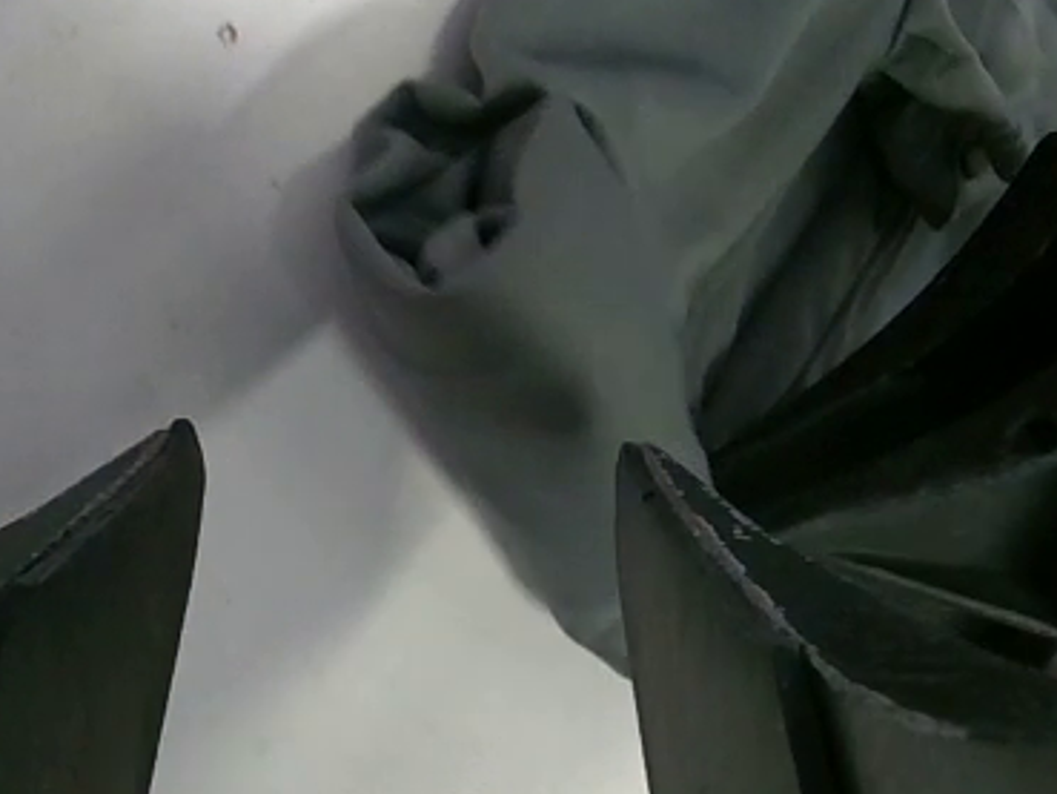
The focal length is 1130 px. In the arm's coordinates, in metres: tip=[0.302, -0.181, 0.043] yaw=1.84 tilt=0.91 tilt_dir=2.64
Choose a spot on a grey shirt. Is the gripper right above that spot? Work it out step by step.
Grey shirt: at (774, 67)
Spot straight below the gripper: (260, 394)
Gap right in the picture ≈ 0.109 m
Gap up in the picture ≈ 0.048 m
Picture right, in the arm's axes = (cos(yaw), sin(yaw)) = (cos(1.84), sin(1.84)) = (-0.266, 0.964)
Picture up, in the arm's axes = (-sin(yaw), cos(yaw)) = (-0.964, -0.266)
Move = gap right × picture right + gap up × picture up = 0.109 × (-0.266, 0.964) + 0.048 × (-0.964, -0.266) = (-0.075, 0.092) m
Target = tip + move = (0.302, -0.181) + (-0.075, 0.092) = (0.227, -0.089) m
Length of the move = √((-0.075)² + 0.092²) = 0.119 m
Lined up (within 0.02 m)? 0.119 ≥ 0.02, so no
